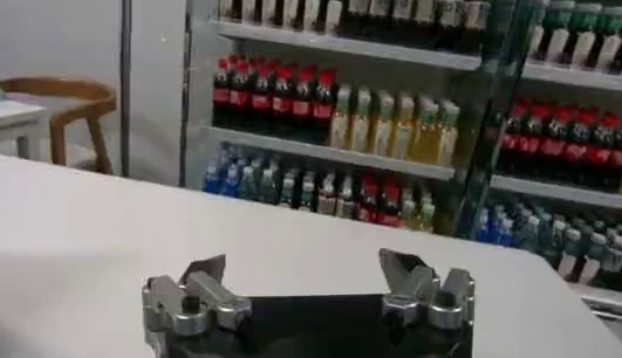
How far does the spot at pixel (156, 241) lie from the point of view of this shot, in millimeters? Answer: The camera is 491 mm from the spot at pixel (156, 241).
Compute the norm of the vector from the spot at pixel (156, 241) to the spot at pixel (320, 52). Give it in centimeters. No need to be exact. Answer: 128 cm
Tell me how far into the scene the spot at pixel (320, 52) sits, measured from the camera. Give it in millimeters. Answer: Looks like 1593 mm.
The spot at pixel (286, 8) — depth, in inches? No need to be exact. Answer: The depth is 50 in.
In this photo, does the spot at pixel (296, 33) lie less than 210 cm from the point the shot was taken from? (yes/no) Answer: yes
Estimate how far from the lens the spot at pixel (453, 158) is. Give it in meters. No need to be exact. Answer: 1.33 m.
